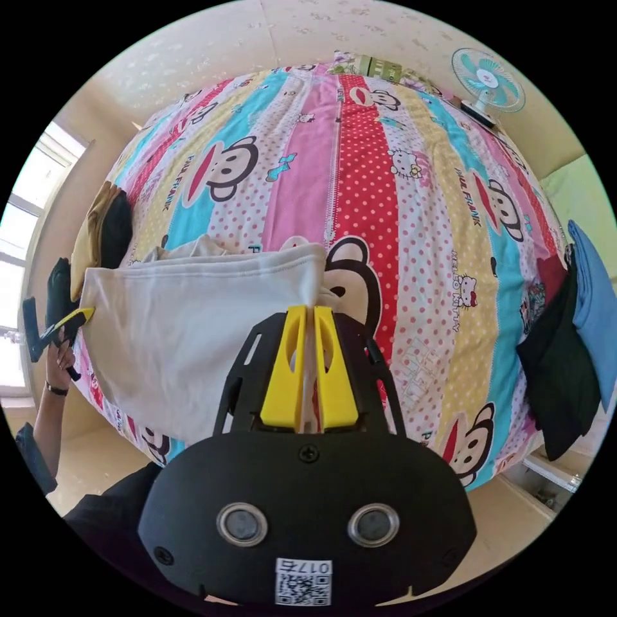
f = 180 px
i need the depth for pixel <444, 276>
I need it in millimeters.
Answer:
approx. 252 mm
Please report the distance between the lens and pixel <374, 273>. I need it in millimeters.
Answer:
approx. 262 mm
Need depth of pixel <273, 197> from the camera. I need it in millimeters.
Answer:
approx. 289 mm
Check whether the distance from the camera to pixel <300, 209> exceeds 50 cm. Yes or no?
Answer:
no
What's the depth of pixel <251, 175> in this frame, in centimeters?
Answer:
approx. 29.5 cm
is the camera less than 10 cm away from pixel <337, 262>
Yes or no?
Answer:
no
